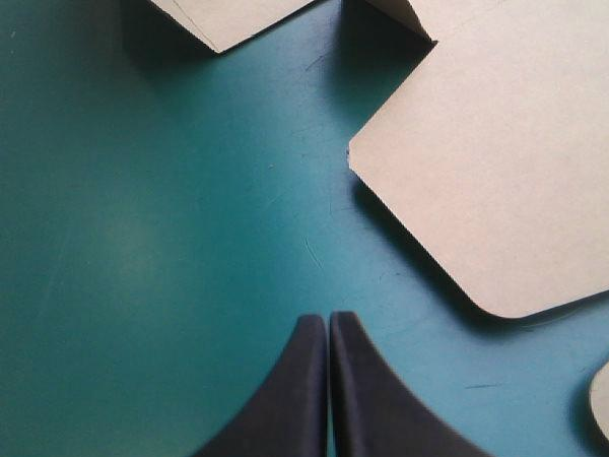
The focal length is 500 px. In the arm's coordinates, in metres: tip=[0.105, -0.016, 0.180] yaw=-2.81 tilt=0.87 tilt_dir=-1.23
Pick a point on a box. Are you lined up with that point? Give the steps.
Box: at (528, 172)
Spot straight below the gripper: (332, 417)
Offset right in the image ≈ 0.106 m
Offset up in the image ≈ 0.116 m
Image right, in the arm's axes = (cos(yaw), sin(yaw)) = (cos(-2.81), sin(-2.81)) = (-0.946, -0.326)
Image up, in the arm's axes = (-sin(yaw), cos(yaw)) = (0.326, -0.946)
Move = offset right × image right + offset up × image up = 0.106 × (-0.946, -0.326) + 0.116 × (0.326, -0.946) = (-0.062, -0.144) m
Goal = tip + move = (0.105, -0.016) + (-0.062, -0.144) = (0.043, -0.160) m
Length of the move = √((-0.062)² + (-0.144)²) = 0.157 m
Lined up (within 0.02 m)? 0.157 ≥ 0.02, so no
